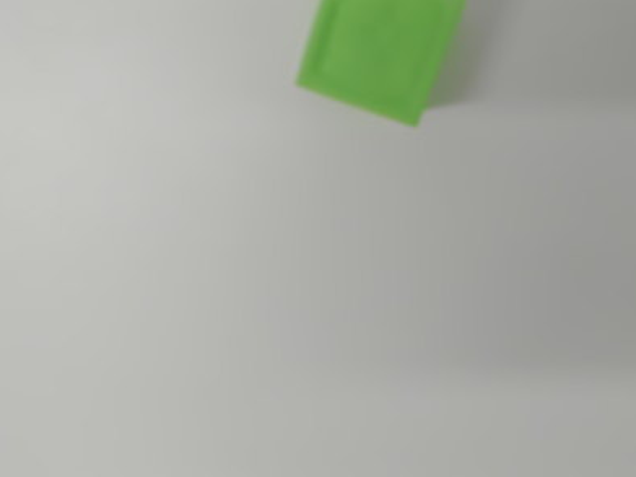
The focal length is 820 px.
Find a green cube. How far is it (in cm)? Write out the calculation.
Pixel: (386, 20)
Edges: (318, 12), (442, 58)
Size in pixels = sqrt((442 - 318)**2 + (58 - 12)**2) = 132 px
Physical size ~ 5.2 cm
Depth = focal length * physical size / size in pixels = 820 * 5.2 / 132 = 32.3 cm
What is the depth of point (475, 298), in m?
0.416
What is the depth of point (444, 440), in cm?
44.1
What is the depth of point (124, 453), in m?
0.442
